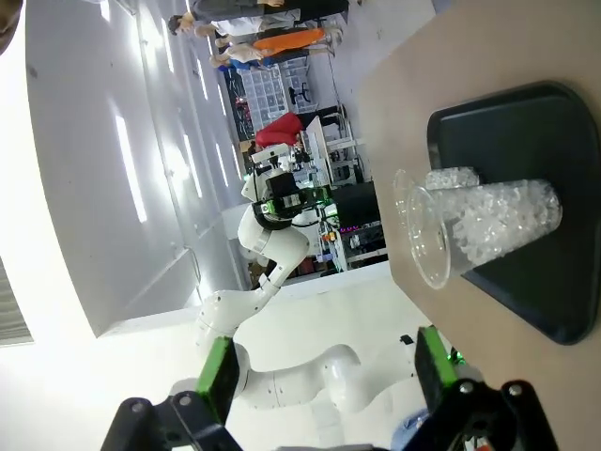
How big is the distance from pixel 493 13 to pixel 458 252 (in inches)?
11.10

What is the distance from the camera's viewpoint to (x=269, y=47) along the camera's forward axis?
336.2cm

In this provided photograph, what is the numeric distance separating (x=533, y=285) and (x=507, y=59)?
28.2 centimetres

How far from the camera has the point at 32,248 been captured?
1476mm

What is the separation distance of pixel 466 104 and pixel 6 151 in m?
2.109

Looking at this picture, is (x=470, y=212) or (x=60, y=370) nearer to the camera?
(x=470, y=212)

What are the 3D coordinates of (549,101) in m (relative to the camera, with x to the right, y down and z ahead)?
(0.252, -0.134, 0.252)

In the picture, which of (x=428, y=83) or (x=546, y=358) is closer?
(x=546, y=358)

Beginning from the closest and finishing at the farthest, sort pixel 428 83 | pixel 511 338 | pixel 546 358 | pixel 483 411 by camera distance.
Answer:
1. pixel 483 411
2. pixel 546 358
3. pixel 511 338
4. pixel 428 83

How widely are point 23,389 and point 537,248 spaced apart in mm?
2497

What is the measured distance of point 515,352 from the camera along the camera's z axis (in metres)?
0.460

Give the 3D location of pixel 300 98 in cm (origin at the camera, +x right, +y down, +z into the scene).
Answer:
(11.0, -243.4, 571.0)

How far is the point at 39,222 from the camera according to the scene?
4.852ft

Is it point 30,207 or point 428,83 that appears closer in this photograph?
point 428,83

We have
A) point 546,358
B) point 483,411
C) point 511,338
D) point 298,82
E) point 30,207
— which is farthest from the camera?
point 298,82

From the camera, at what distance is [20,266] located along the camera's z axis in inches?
57.91

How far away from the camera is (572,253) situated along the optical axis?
0.279m

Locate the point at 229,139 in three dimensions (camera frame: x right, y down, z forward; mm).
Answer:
(-1136, -1688, 5743)

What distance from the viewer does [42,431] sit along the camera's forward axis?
1.536m

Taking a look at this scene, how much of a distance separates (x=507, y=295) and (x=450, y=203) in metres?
0.298

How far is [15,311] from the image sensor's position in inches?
61.00

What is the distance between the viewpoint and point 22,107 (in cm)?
140.2

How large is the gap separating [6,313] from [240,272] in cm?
418.7
